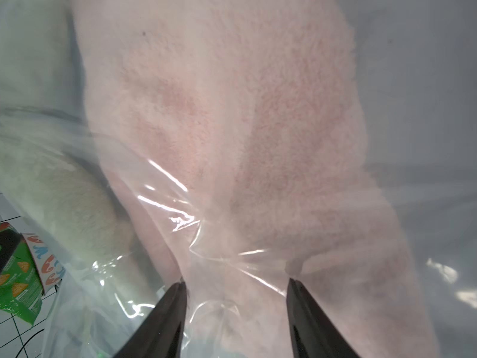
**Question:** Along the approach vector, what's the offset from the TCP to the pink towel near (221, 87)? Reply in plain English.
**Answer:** The remaining forward travel before the fingers are even with the pink towel near (221, 87) is 1.1 in.

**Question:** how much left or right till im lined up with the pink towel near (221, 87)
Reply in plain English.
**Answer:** I need to move sideways to line up with the pink towel near (221, 87), and the move is 0.3 in left.

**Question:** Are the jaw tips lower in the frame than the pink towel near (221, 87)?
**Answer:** Yes.

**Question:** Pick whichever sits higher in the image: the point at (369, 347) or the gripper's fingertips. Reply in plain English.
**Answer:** In the image, the gripper's fingertips appear higher than the point at (369, 347).

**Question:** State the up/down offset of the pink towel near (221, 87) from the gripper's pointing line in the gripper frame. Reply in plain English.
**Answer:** In tool coordinates, the vertical delta from the gripper's pointing axis to the pink towel near (221, 87) is 3.2 in up.

